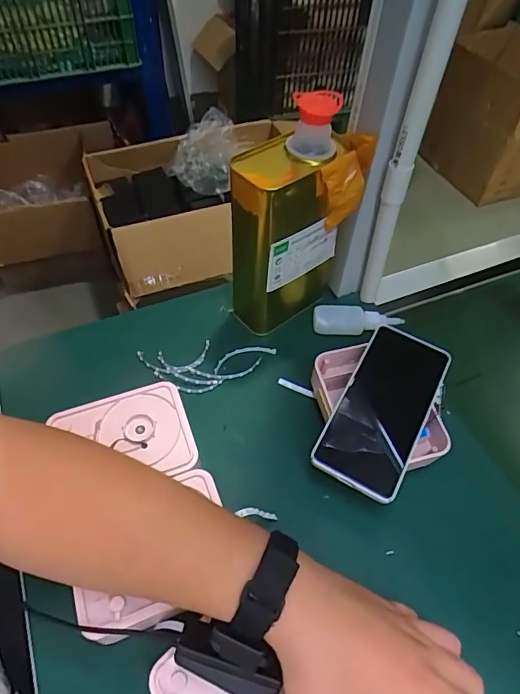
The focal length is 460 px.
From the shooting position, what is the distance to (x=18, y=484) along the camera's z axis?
0.32 metres

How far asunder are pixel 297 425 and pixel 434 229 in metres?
1.71

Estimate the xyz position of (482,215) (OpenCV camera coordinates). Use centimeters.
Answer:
(90.3, -53.3, 187.0)

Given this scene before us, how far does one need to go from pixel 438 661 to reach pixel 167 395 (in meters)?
0.30

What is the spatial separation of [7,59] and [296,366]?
124.4 cm

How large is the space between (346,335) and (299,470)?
0.562 feet

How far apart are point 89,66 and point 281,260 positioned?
3.803ft

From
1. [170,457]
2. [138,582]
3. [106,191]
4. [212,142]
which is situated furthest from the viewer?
[212,142]

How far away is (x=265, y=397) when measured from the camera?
502 millimetres

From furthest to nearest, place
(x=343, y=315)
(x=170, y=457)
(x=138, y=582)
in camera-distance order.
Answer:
(x=343, y=315) → (x=170, y=457) → (x=138, y=582)

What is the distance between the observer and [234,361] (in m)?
0.53

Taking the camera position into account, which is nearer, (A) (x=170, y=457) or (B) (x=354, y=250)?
(A) (x=170, y=457)

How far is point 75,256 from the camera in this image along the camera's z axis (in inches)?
57.05

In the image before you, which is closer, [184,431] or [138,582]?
[138,582]

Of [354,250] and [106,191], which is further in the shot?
[106,191]

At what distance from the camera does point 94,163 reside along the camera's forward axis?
1.37 metres

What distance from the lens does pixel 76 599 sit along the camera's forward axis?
0.34 m

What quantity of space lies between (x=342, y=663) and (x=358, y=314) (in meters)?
0.35

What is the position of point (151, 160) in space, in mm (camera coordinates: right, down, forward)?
(-329, -562, 1390)

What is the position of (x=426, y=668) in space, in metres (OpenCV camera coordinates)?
(0.102, 0.197, 0.283)

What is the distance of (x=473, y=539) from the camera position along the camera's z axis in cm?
45.6

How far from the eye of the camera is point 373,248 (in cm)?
51.8

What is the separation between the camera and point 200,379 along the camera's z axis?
501 millimetres
